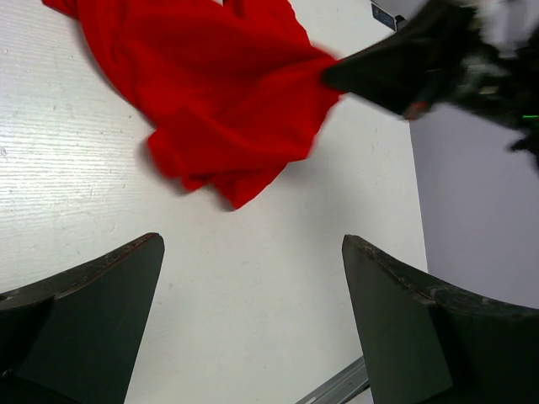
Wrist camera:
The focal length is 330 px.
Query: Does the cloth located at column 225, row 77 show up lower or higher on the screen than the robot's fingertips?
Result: higher
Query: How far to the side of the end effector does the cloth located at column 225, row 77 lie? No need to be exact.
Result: 4 centimetres to the left
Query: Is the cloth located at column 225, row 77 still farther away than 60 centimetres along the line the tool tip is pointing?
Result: no
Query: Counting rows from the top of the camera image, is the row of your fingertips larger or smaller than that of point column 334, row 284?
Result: smaller
